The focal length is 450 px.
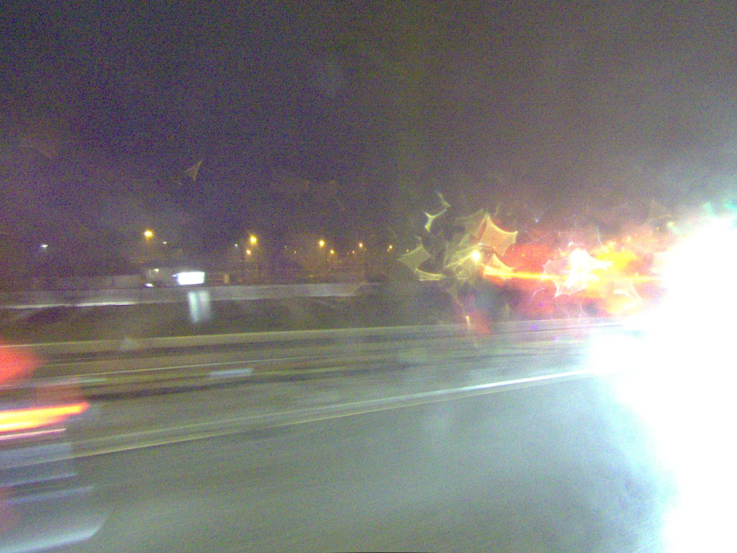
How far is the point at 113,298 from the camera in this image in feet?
34.5

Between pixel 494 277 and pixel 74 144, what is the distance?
11.4m

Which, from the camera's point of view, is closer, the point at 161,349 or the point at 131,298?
the point at 161,349

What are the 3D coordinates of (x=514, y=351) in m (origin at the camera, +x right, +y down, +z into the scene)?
(2.67, 1.31, 8.16)

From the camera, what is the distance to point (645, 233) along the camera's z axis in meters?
21.5

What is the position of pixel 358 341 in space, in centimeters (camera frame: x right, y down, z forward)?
(-13, 82, 592)

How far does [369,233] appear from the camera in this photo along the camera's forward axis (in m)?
18.3

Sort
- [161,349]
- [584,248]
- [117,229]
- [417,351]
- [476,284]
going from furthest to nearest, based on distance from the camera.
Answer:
[584,248] > [476,284] > [117,229] > [417,351] > [161,349]

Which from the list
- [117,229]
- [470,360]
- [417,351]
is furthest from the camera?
[117,229]

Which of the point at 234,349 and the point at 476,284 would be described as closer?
the point at 234,349

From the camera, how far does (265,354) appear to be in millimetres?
5343

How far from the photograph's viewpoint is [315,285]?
11.4 m

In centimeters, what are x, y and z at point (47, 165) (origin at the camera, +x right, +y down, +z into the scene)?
(-705, -234, 1031)

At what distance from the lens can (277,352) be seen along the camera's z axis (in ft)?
17.7

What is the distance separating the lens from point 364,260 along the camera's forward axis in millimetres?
19717

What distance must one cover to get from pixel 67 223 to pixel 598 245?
2205cm

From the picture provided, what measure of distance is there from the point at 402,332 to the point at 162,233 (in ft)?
28.3

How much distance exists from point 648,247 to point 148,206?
21.6 metres

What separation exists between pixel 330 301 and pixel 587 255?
1590 cm

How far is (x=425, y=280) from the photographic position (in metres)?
12.9

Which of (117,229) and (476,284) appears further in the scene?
(476,284)

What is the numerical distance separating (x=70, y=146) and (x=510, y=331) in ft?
34.8

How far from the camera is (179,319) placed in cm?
880
